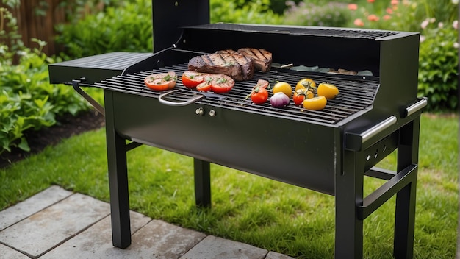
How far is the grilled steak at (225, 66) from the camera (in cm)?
267.4
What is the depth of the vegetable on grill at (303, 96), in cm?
224.4
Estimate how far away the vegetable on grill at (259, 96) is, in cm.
228.5
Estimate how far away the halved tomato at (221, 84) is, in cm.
248.0
